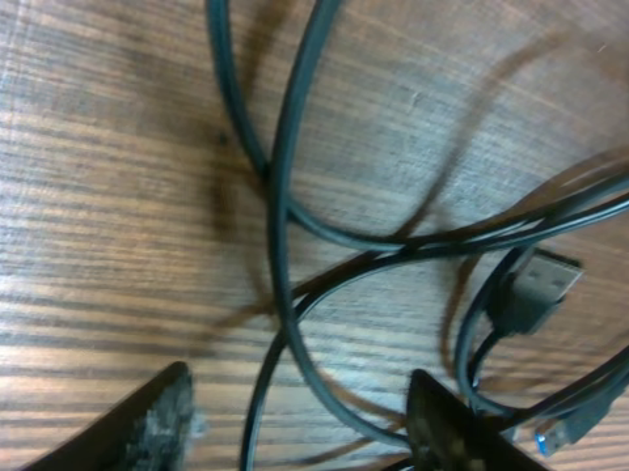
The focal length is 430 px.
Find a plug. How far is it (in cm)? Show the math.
Position in the image: (530, 300)
Opposite edges: (501, 333), (563, 256)
Size in pixels = sqrt((563 - 501)^2 + (333 - 256)^2) = 99 px
Real size ≈ 3.3 cm
Depth = focal length * real size / size in pixels = 430 * 3.3 / 99 = 14.3 cm
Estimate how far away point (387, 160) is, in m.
0.103
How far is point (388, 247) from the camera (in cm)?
11.3
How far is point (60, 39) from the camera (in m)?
0.070
